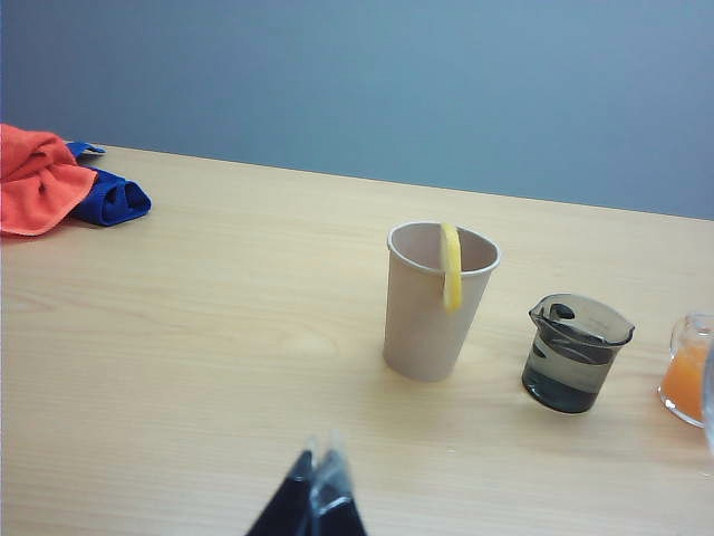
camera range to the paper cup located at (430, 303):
0.31 metres
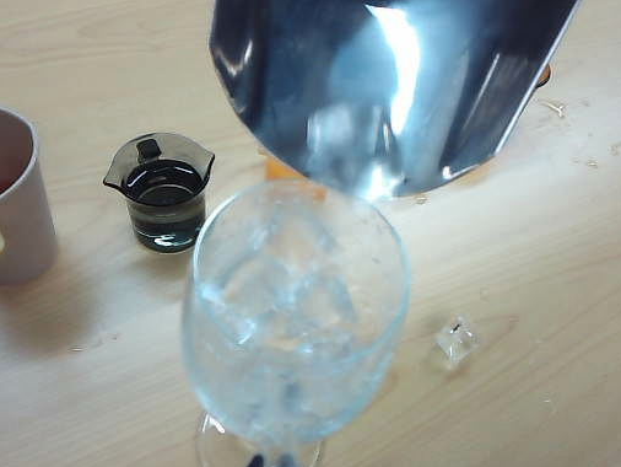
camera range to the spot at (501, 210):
0.45 metres
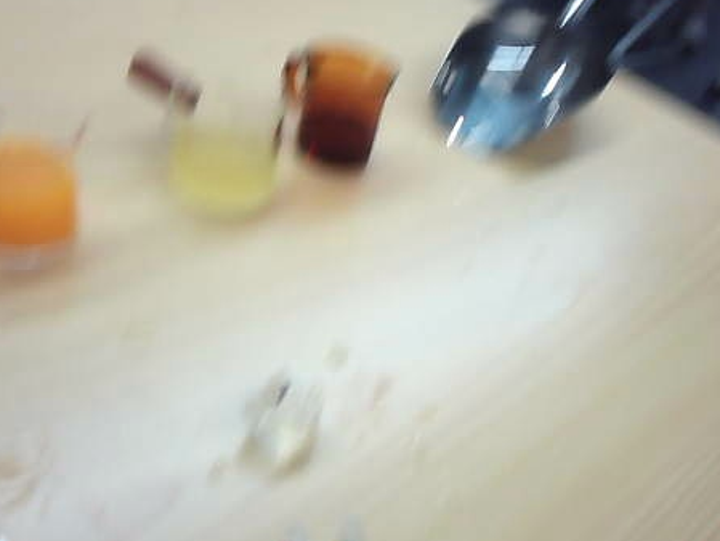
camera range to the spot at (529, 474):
0.30 metres
